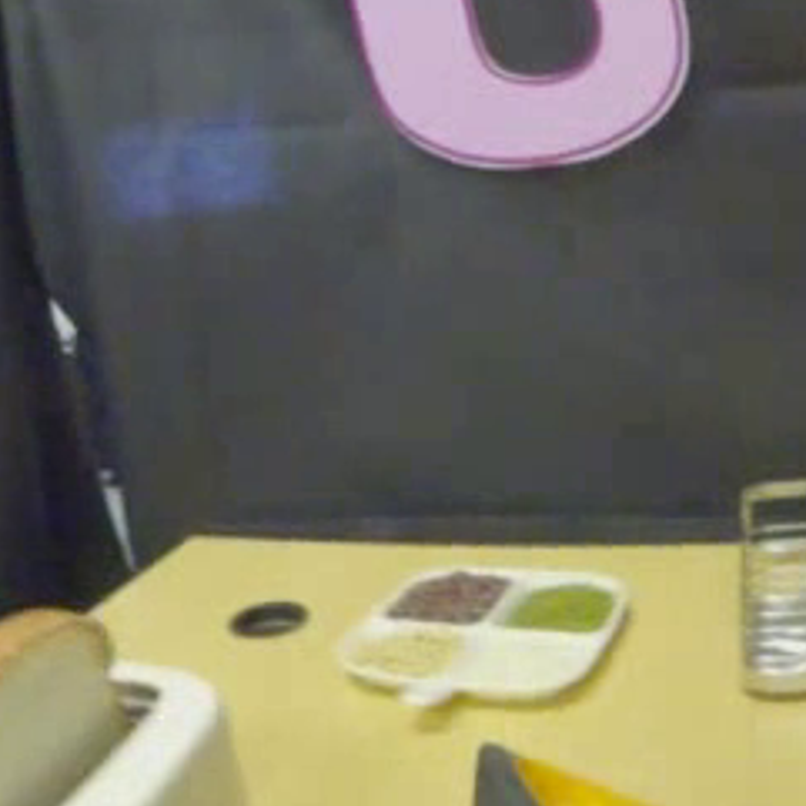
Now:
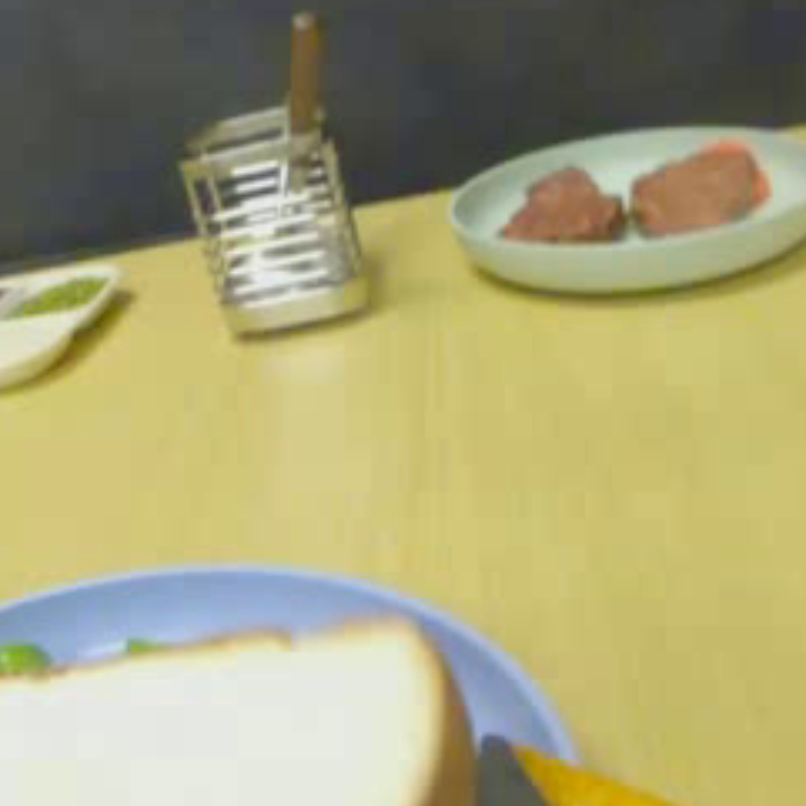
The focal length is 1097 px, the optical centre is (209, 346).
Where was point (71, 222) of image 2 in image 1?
[541, 494]
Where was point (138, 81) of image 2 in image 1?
[633, 370]
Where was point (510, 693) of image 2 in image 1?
out of view
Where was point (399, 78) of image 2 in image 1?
out of view
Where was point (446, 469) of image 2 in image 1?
out of view
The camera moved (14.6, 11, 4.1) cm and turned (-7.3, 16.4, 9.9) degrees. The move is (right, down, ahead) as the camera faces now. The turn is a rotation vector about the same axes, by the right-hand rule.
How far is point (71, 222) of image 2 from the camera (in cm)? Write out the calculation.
In image 1: (541, 494)
Lens distortion: too large to triangulate
Depth ≈ 91.0 cm
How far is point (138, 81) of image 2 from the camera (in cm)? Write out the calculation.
In image 1: (633, 370)
Lens distortion: too large to triangulate
Depth ≈ 85.4 cm
